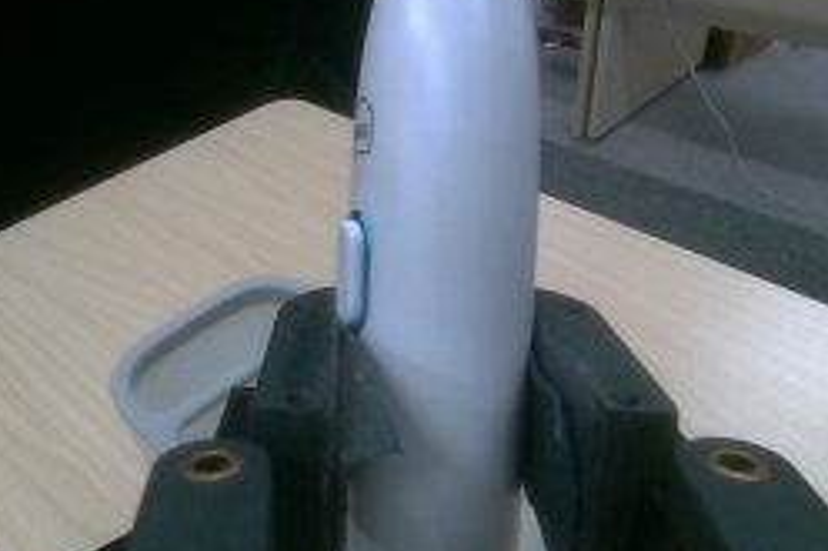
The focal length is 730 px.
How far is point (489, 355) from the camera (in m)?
0.087
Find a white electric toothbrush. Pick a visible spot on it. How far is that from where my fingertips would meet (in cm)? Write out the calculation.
Where the fingertips would meet: at (420, 339), depth ≈ 11.2 cm
White electric toothbrush: at (439, 225), depth ≈ 8.5 cm
Forward = object depth - fingertip depth = 8.5 - 11.2 = -2.7 cm
Right of the fingertips ≈ 0.0 cm
Down from the fingertips ≈ -1.5 cm
Total distance = sqrt(forward^2 + right^2 + down^2) = sqrt((-2.7)^2 + 0.0^2 + (-1.5)^2) = 3.1 cm
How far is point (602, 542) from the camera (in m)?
0.075
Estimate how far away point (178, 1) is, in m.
1.050
